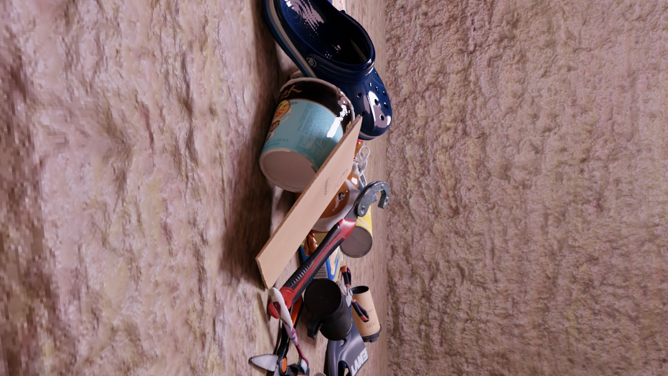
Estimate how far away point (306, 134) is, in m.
0.559
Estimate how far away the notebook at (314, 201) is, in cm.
59.0
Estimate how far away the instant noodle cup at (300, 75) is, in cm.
76.0
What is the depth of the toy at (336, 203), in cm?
77.8
